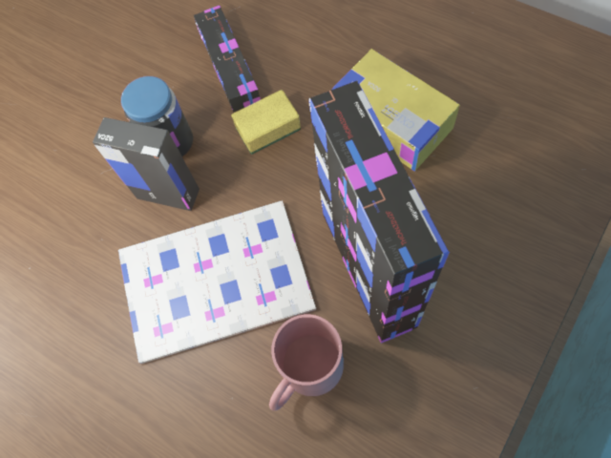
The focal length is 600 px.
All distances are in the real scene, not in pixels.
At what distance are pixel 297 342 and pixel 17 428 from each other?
0.38 m

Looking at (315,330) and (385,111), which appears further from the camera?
(385,111)

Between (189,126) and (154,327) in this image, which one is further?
(189,126)

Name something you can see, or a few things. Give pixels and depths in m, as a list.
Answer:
- mug (305, 358): 0.785 m
- jar (157, 110): 0.808 m
- box (404, 107): 0.851 m
- sponge (266, 121): 0.888 m

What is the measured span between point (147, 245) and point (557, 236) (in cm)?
57.5

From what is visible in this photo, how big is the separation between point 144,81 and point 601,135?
0.66 metres

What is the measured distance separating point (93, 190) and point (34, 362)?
10.34 inches

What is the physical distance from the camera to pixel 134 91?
32.40 inches

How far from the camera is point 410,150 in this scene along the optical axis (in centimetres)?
84.0

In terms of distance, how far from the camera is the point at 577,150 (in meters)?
0.88

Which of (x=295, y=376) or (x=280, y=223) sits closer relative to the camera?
(x=295, y=376)

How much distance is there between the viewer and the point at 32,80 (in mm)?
1000

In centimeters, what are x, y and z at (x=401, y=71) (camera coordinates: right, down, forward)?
(14.0, -23.1, 87.5)

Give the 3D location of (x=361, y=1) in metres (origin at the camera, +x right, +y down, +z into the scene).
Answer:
(0.094, -0.385, 1.011)

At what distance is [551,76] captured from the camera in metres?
0.93

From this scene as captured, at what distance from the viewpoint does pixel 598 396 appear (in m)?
0.96

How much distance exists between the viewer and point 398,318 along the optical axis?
0.69m

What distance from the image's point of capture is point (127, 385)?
0.79m
